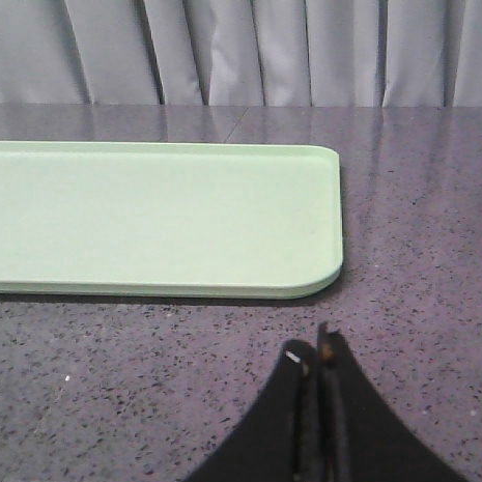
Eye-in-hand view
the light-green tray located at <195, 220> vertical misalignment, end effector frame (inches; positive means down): 2.0
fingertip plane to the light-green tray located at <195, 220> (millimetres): 258
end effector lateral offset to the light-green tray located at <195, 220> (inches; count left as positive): 3.4
